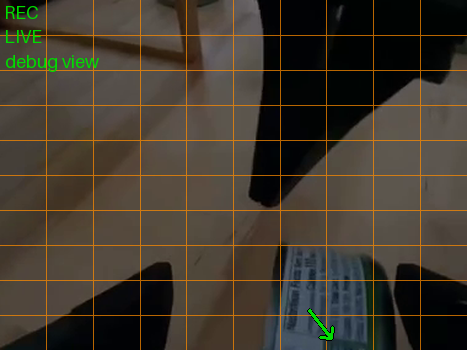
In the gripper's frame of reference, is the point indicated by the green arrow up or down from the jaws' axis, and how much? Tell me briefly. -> Looks like 8 mm down.
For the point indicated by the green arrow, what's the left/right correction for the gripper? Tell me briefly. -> Just about 9 mm right.
